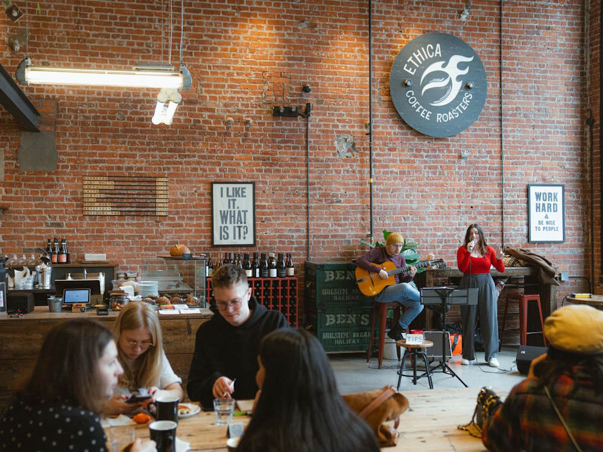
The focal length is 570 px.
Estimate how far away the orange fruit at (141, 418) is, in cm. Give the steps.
Edge pixels: (132, 419), (150, 417)
True span: about 7.4 cm
Span in the image = sqrt((150 - 132)^2 + (419 - 417)^2) = 18 px
Depth = focal length * true span / span in the image = 570 * 7.4 / 18 = 234.3 cm
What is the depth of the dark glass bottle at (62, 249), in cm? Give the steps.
Edge pixels: (63, 238), (62, 263)
True span: about 30.9 cm
Span in the image = sqrt((63 - 62)^2 + (263 - 238)^2) = 25 px
Depth = focal length * true span / span in the image = 570 * 30.9 / 25 = 704.5 cm
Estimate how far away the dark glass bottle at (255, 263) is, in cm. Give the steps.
Edge pixels: (254, 252), (256, 277)
True span: about 33.6 cm
Span in the image = sqrt((256 - 254)^2 + (277 - 252)^2) = 25 px
Depth = focal length * true span / span in the image = 570 * 33.6 / 25 = 766.1 cm
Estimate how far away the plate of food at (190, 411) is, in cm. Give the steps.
Edge pixels: (177, 410), (200, 410)
True span: about 10.0 cm
Span in the image = 200 - 177 = 23 px
Depth = focal length * true span / span in the image = 570 * 10.0 / 23 = 247.8 cm
